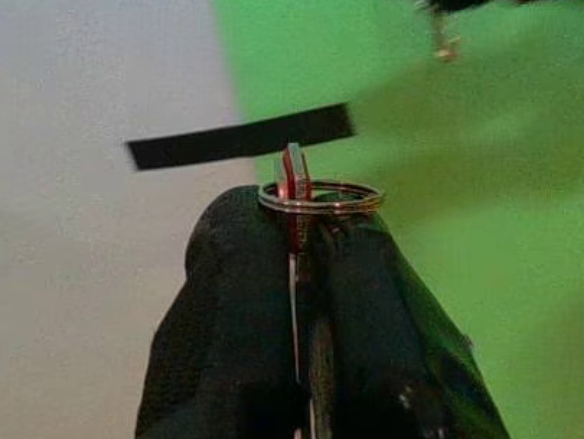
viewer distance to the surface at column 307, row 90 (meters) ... 0.272
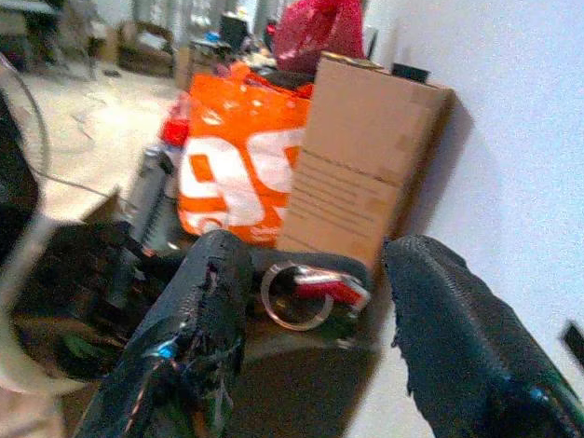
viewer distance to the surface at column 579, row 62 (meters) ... 0.324
